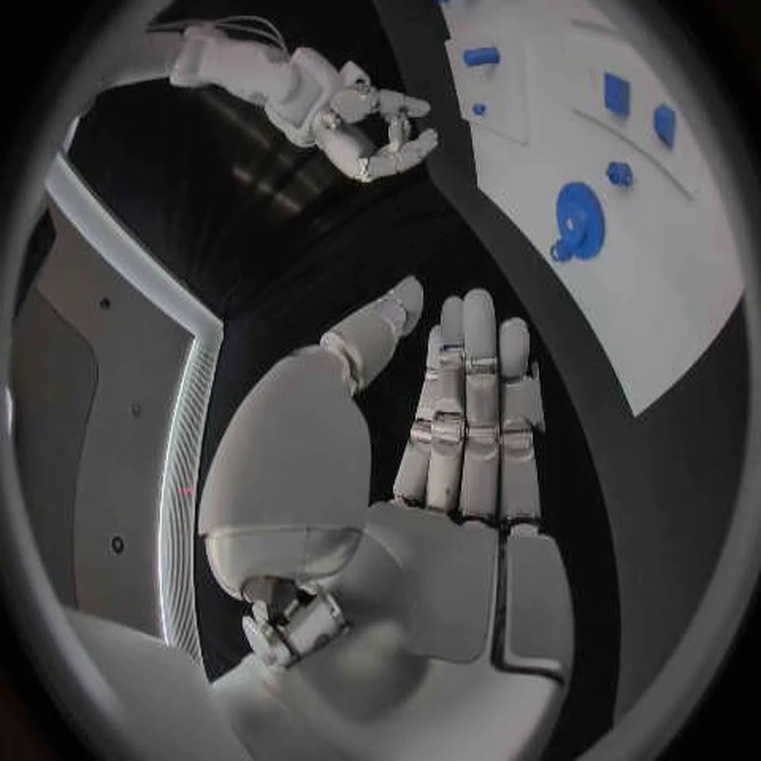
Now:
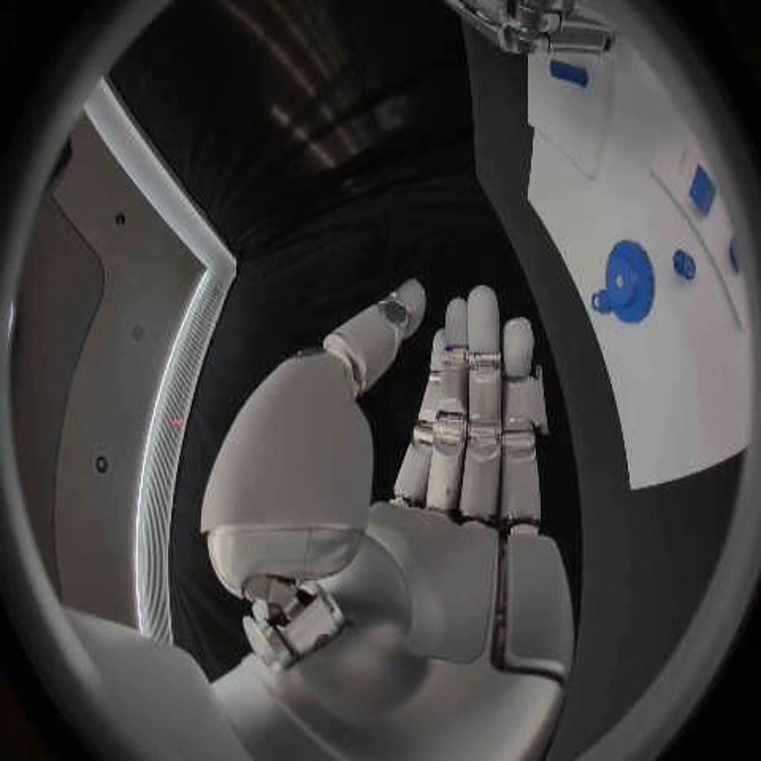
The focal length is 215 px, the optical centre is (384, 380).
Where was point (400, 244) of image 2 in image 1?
[374, 268]
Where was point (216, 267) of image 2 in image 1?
[203, 333]
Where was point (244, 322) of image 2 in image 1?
[239, 380]
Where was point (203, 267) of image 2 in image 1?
[191, 335]
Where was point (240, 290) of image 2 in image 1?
[229, 351]
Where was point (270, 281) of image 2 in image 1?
[257, 335]
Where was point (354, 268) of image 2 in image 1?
[335, 303]
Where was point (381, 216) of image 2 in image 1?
[352, 246]
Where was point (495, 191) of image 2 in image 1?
[450, 190]
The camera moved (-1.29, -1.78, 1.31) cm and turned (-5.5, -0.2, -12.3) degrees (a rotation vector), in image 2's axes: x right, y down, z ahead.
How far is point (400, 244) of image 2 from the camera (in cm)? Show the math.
Same point in image 1: (374, 268)
Lens distortion: too large to triangulate
Depth by eye ≈ 92.8 cm
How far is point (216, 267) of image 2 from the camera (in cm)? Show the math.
Same point in image 1: (203, 333)
Lens distortion: too large to triangulate
Depth by eye ≈ 122.0 cm
